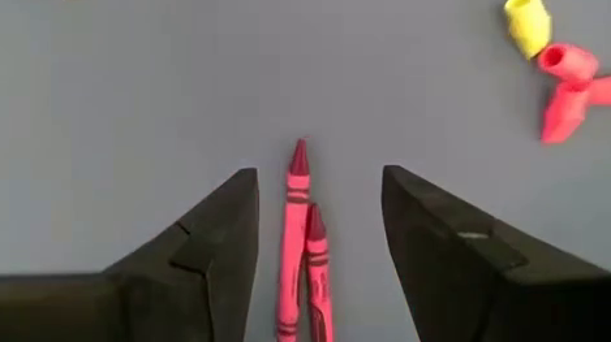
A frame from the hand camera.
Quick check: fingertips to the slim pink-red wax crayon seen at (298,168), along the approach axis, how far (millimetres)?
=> 47 millimetres more.
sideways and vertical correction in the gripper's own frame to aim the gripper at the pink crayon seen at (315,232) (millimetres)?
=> It's 4 millimetres to the right and 43 millimetres down.
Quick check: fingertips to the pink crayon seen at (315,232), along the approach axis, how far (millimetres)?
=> 45 millimetres more.
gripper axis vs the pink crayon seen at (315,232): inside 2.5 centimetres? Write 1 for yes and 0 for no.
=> 0
